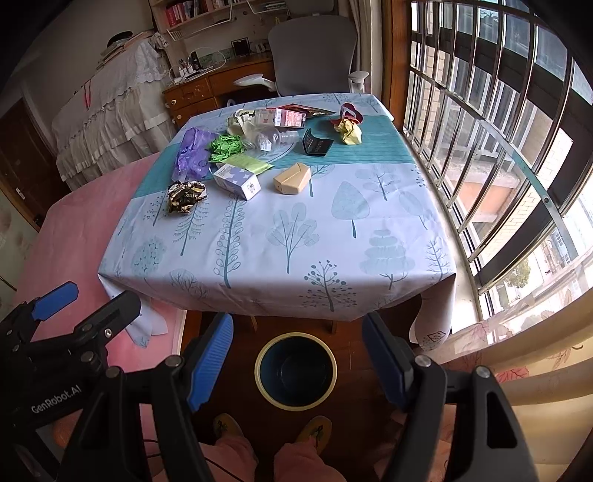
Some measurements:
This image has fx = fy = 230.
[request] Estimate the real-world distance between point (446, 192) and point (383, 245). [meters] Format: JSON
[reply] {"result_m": 0.667}
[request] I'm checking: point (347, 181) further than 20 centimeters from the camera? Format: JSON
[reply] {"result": true}
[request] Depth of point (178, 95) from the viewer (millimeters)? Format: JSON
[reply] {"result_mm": 1082}
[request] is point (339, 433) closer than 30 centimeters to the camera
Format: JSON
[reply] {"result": false}
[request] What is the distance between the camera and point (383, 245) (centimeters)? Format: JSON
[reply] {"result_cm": 29.7}
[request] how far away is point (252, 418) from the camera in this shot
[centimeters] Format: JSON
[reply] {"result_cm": 72.4}
